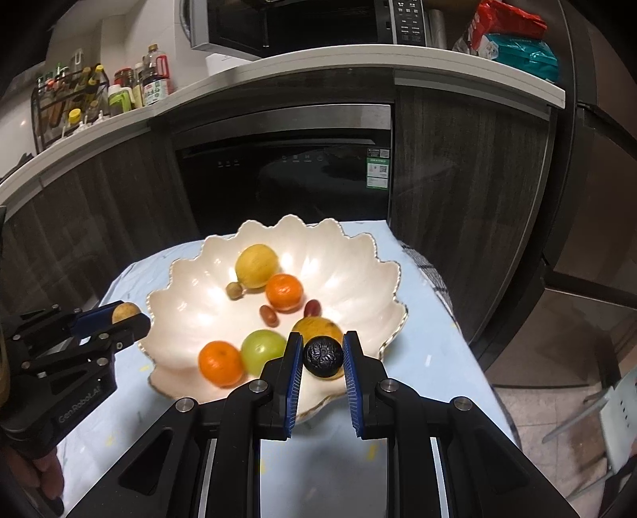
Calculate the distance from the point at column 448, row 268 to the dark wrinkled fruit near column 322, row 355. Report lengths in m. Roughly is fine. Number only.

0.51

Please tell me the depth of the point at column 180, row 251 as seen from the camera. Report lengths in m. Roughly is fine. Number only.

0.42

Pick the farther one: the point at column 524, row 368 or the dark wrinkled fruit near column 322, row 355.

point at column 524, row 368

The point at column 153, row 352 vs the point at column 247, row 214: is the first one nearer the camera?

yes

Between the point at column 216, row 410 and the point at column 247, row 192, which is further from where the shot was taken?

point at column 247, row 192

